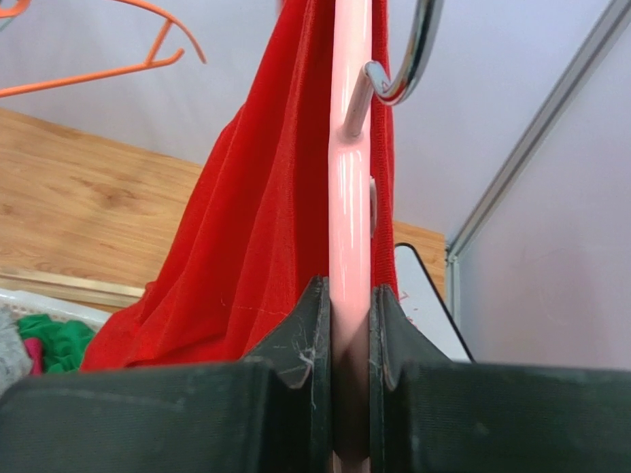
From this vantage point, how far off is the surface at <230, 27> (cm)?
The surface at <230, 27> sits about 73.5 cm away.
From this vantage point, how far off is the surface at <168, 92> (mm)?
854 mm from the camera.
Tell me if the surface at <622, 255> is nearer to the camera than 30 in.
yes
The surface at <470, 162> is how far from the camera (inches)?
I'd say 32.4 in.
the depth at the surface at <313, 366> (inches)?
I'd estimate 2.9 in.
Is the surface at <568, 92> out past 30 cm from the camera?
yes
